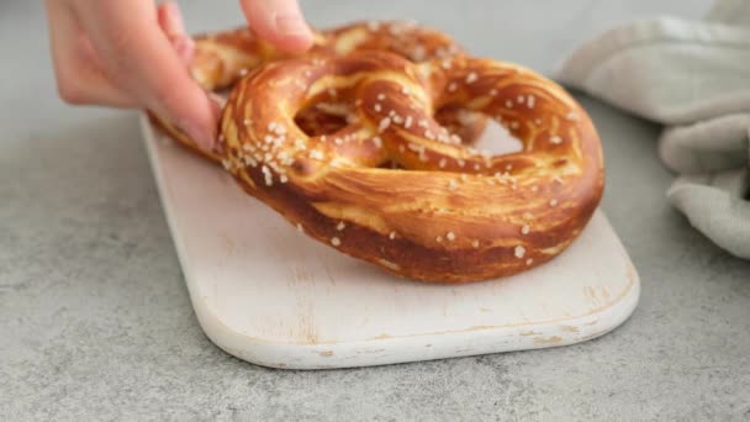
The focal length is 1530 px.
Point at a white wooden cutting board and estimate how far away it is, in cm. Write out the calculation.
Pixel: (357, 296)
Edges: (179, 256), (616, 326)
Apparent size = √((616 − 179)² + (326 − 256)²) = 443 px
Physical size ≈ 15.4 cm
Distance = focal length × physical size / apparent size = 1530 × 15.4 / 443 = 53.2 cm
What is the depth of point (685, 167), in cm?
61.4
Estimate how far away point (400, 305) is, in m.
0.530
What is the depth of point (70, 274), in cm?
55.6
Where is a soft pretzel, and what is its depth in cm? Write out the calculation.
Pixel: (432, 174)
Edges: (221, 130), (598, 193)
Apparent size = √((598 − 221)² + (193 − 130)²) = 382 px
Physical size ≈ 13.5 cm
Distance = focal length × physical size / apparent size = 1530 × 13.5 / 382 = 54.1 cm
